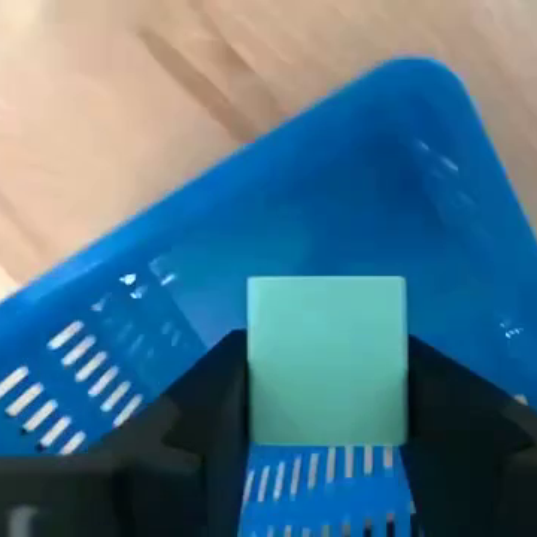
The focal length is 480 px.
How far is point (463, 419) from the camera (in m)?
0.07
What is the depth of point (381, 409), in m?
0.09
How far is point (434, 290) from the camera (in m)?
0.15
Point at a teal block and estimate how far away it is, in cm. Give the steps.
Pixel: (327, 357)
Endpoints: (326, 278), (328, 444)
Size in the image = √((328 - 326)² + (444 - 278)²) = 166 px
Actual size ≈ 3.0 cm
Depth = focal length · actual size / size in the image = 480 · 3.0 / 166 = 8.7 cm
